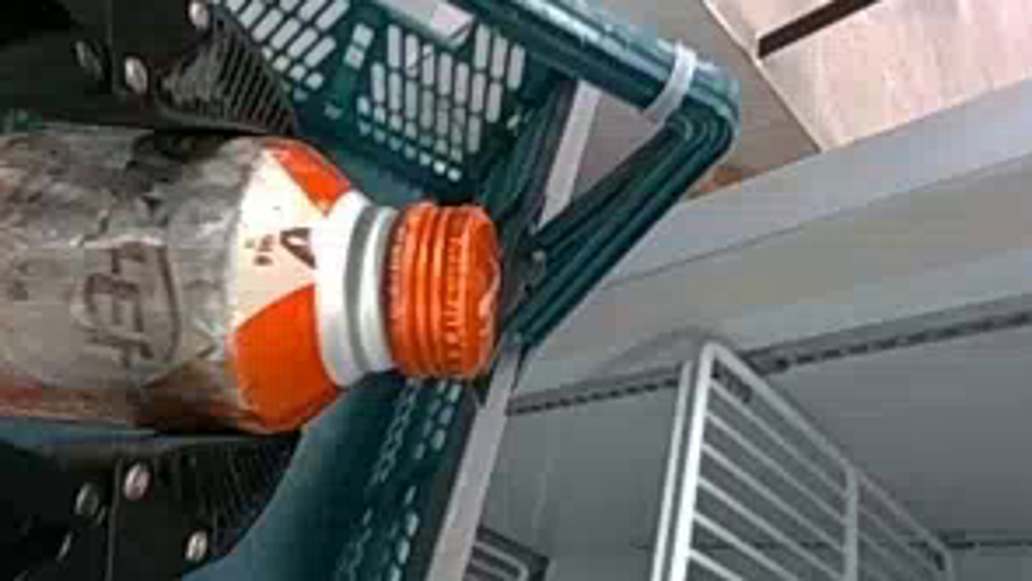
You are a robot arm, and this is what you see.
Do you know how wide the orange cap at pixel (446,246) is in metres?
My estimate is 0.023 meters.
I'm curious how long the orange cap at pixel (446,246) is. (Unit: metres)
It's 0.037 meters long.
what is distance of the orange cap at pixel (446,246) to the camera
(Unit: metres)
The depth is 0.160 meters.
